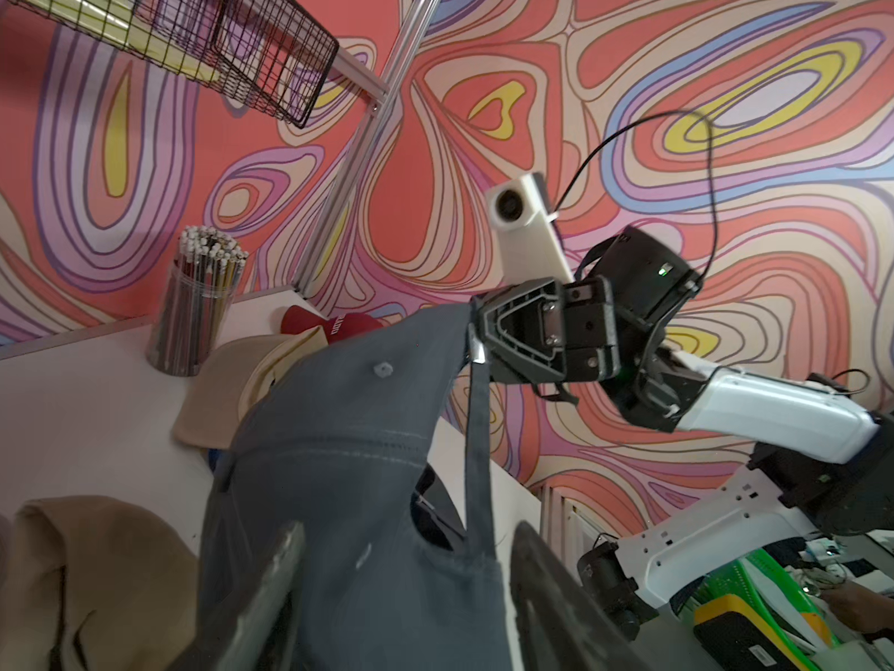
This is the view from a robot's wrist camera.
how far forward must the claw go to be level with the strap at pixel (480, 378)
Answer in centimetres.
Approximately 11.5 centimetres.
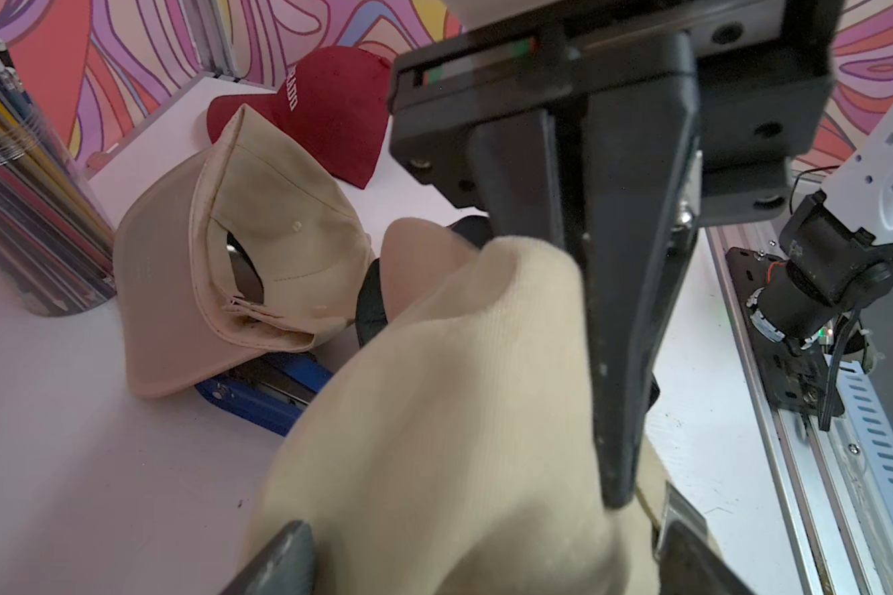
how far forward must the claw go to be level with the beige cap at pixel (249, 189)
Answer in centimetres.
Approximately 31.8 centimetres.
